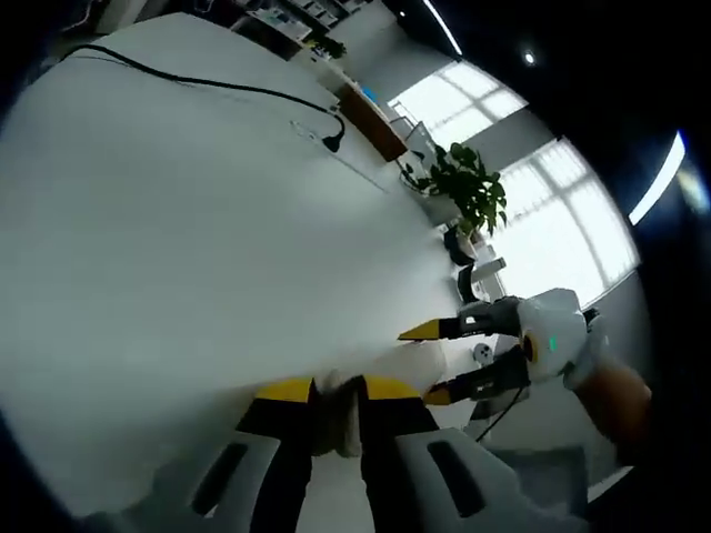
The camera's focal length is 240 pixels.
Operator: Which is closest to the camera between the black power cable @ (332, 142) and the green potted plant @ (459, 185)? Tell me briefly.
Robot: the black power cable
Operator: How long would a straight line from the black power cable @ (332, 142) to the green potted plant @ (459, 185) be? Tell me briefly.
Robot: Roughly 63.0 centimeters.
